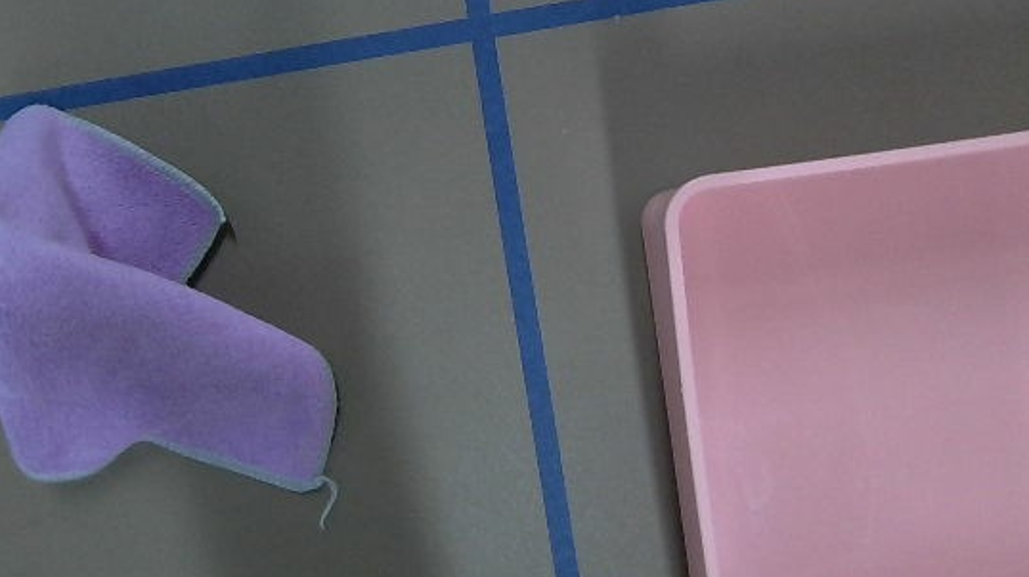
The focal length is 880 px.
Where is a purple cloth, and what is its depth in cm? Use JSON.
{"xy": [65, 320], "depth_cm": 30.4}
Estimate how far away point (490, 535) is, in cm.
37.9
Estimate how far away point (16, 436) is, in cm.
34.6
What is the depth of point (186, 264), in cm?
37.8
